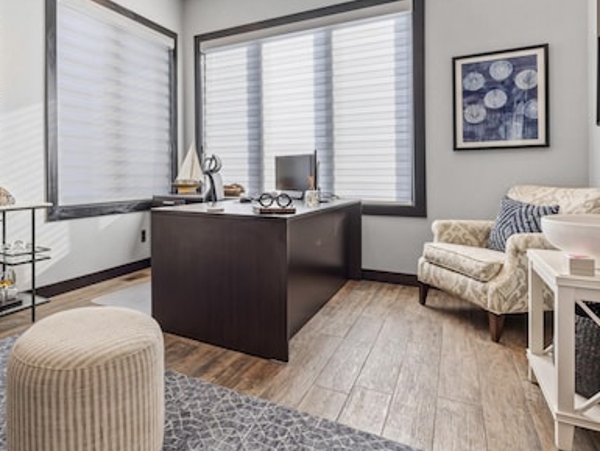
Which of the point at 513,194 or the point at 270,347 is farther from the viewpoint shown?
the point at 513,194

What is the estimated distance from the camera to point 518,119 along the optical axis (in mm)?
3384

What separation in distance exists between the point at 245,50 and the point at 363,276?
2.60 m

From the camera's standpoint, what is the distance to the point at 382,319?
9.51 feet

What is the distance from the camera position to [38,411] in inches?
39.5

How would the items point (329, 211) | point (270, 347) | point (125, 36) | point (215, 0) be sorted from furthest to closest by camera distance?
point (215, 0) > point (125, 36) > point (329, 211) > point (270, 347)

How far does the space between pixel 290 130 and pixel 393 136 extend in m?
0.99

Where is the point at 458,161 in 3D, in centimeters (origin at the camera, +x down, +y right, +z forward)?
(-53, 123, 358)

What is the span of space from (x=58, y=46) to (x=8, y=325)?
2150 mm

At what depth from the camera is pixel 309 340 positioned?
245 cm

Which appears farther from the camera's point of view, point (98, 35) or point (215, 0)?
point (215, 0)

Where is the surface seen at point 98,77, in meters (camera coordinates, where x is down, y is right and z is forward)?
(-1.32, -1.79, 3.33)

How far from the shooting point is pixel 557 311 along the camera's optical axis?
5.27 ft

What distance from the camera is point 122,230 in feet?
12.1

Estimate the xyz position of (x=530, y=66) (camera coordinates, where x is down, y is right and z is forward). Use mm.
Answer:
(-1189, 1653, 3320)

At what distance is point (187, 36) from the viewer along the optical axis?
4399 millimetres

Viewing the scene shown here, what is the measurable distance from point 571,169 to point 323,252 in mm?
1898

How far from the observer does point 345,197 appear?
3960 millimetres

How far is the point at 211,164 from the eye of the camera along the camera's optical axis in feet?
10.3

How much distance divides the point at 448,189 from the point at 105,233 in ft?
9.71

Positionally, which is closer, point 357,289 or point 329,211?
point 329,211

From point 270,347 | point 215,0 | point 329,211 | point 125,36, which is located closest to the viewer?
point 270,347

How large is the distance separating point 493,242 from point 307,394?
1.80 m
